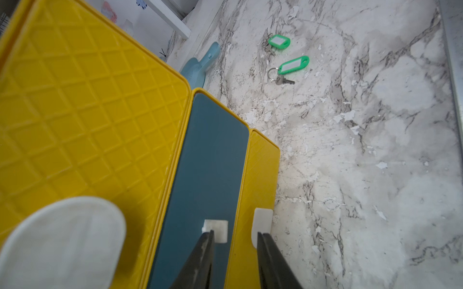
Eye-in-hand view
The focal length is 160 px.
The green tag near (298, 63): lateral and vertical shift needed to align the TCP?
Right by 9.6 cm, up by 8.3 cm.
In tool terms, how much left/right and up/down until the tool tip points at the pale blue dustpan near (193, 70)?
Left by 10.6 cm, up by 6.3 cm.
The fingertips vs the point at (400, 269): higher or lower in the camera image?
Higher.
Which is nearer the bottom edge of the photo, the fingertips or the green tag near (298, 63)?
The fingertips.
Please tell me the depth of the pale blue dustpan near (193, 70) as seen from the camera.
43.0 cm.
